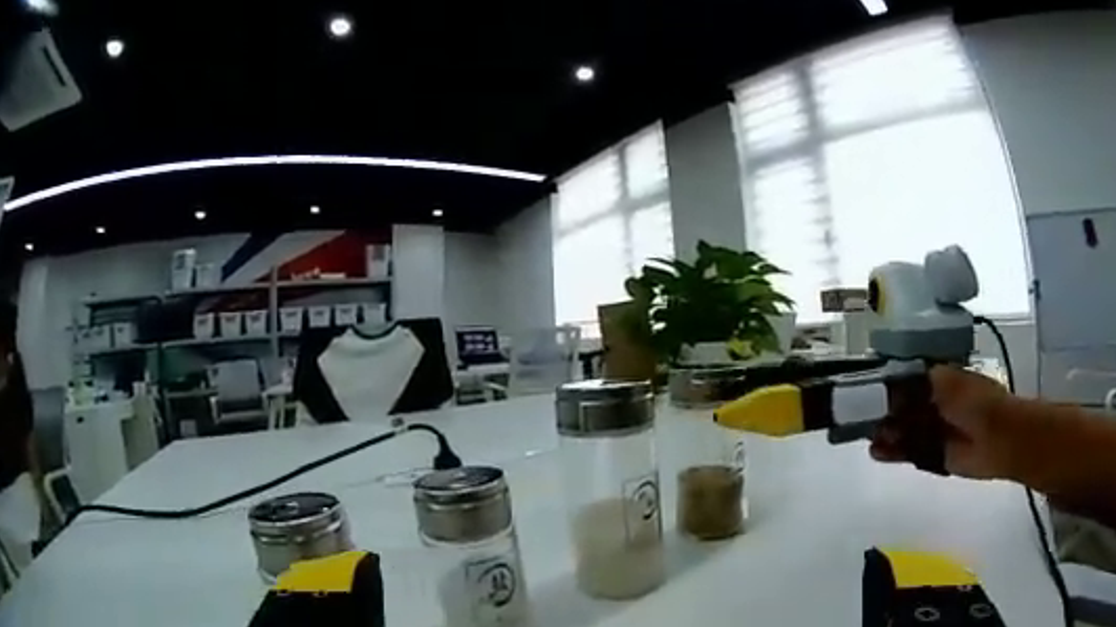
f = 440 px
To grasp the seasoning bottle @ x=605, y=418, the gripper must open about fifty millimetres.
